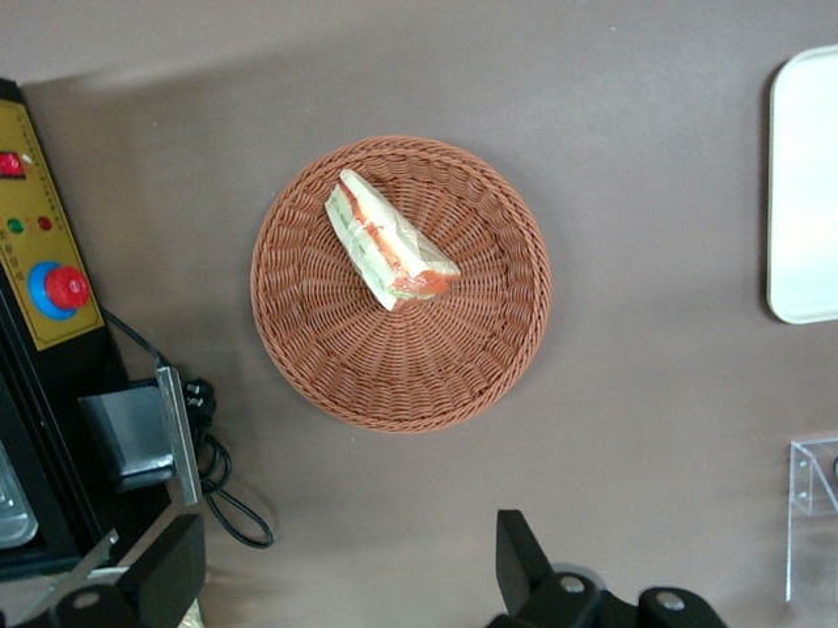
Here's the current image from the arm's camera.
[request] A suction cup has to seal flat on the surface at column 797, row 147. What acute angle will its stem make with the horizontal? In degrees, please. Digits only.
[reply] 87
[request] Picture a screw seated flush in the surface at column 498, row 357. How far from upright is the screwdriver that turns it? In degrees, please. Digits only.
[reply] 52
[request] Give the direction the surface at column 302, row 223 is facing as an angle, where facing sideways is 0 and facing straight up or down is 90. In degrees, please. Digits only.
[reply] 25
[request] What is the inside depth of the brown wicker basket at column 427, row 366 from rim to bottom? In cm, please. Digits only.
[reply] 4.3
